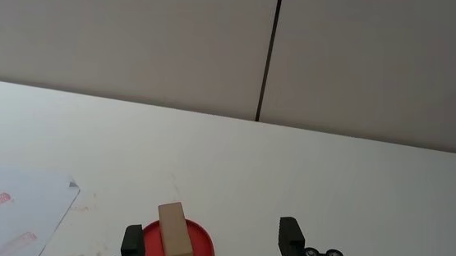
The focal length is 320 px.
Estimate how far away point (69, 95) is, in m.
0.437
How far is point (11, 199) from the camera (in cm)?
29.9
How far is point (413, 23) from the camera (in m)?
0.313
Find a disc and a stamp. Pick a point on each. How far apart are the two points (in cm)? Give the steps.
Disc: pixel (200, 251), depth ≈ 26.1 cm
Stamp: pixel (175, 238), depth ≈ 22.8 cm
Gap across the image ≈ 2.7 cm
Depth gap = 26.1 − 22.8 = 3.3 cm
Straight-line distance = √(gap across the image² + depth gap²) = √(2.7² + 3.3²) = 4.3 cm
